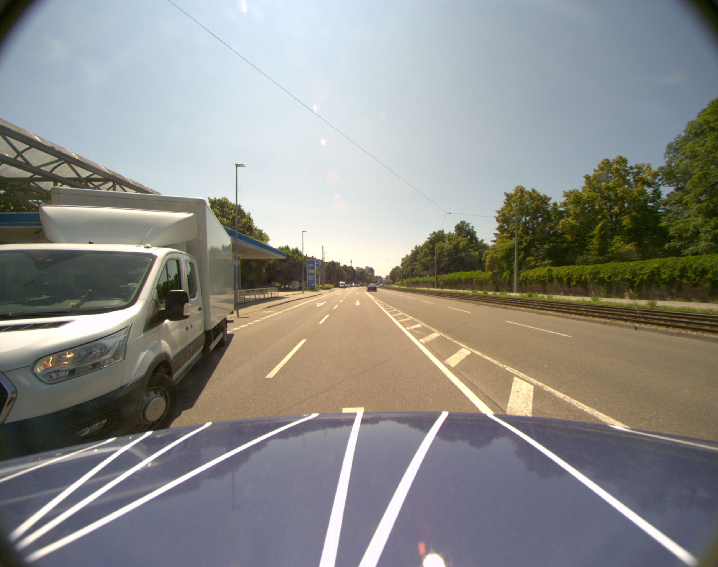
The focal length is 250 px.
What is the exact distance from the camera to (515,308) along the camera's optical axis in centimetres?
1524

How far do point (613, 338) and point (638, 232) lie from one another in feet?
98.2

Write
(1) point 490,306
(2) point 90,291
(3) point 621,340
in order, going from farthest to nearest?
(1) point 490,306
(3) point 621,340
(2) point 90,291

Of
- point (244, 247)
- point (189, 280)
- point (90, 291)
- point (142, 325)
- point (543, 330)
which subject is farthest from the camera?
point (244, 247)

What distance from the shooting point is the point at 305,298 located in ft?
97.1

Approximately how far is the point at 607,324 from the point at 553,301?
1277 centimetres

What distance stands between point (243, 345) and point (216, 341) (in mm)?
1107

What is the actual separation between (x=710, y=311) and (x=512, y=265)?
2280 cm

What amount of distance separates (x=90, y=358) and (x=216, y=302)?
168 inches

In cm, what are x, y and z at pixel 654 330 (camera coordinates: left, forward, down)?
(-965, 828, 145)

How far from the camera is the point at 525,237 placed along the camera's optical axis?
110ft

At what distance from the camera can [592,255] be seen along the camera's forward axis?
24.4 m

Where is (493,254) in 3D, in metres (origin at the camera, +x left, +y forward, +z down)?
(-19.55, 37.12, -4.72)

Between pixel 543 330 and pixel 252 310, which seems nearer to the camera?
pixel 543 330

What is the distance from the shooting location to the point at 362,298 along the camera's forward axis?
2655 cm

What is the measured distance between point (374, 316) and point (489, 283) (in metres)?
33.1

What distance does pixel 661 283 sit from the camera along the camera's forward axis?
57.1ft

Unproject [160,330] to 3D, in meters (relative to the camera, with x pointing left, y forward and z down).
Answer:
(2.18, 2.74, 0.48)

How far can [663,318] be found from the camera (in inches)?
437

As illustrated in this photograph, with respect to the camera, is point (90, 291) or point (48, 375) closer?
point (48, 375)

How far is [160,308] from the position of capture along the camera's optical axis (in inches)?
106

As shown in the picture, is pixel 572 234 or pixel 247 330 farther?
pixel 572 234

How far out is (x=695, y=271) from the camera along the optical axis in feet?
51.2
